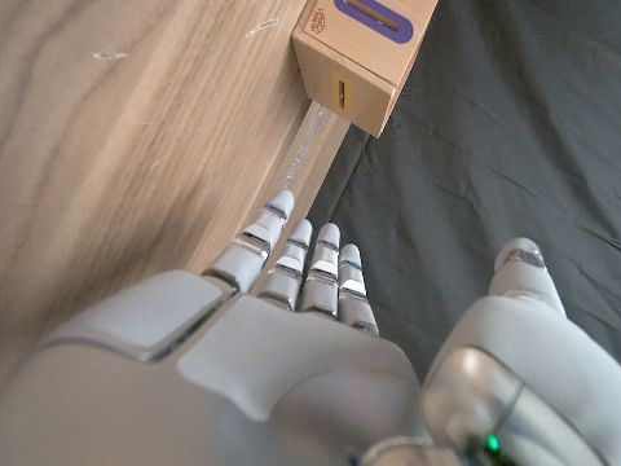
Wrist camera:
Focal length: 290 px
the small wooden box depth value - 22.7 cm.
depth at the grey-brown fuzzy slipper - Can't see any grey-brown fuzzy slipper.
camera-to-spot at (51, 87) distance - 11.0 cm.
